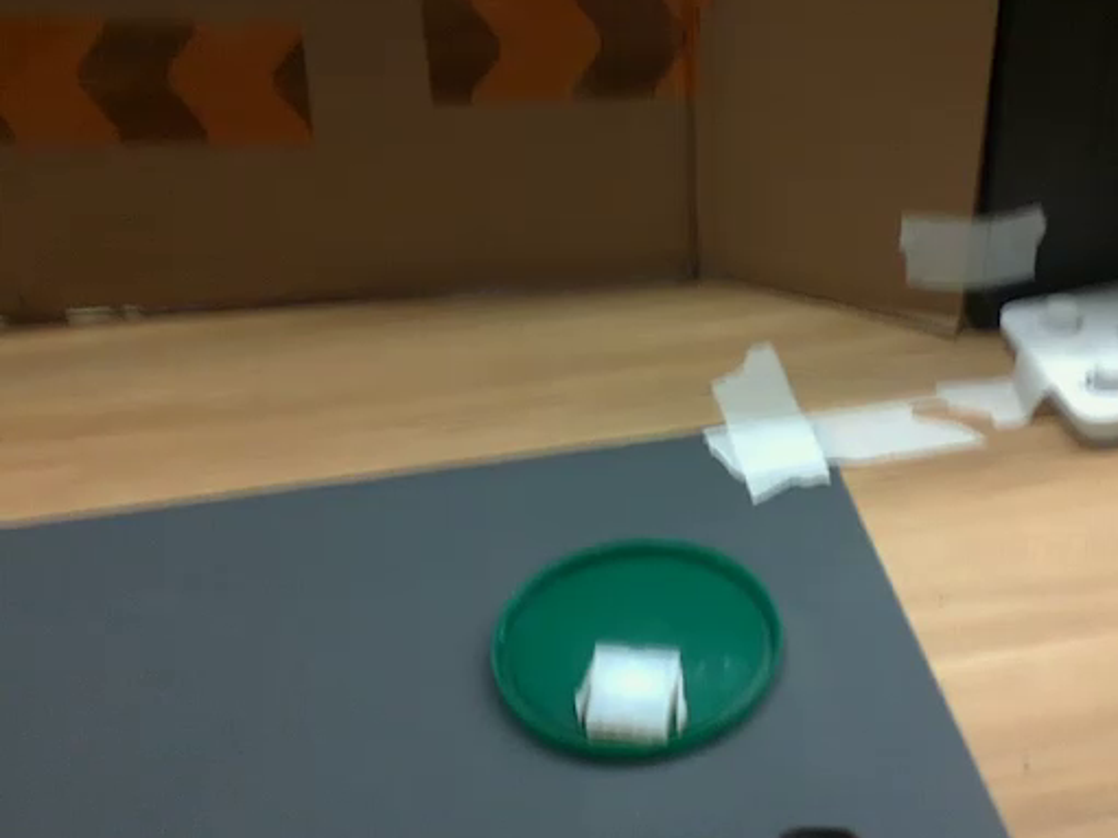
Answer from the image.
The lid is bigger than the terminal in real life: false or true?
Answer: true
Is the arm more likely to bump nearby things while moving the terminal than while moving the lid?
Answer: no
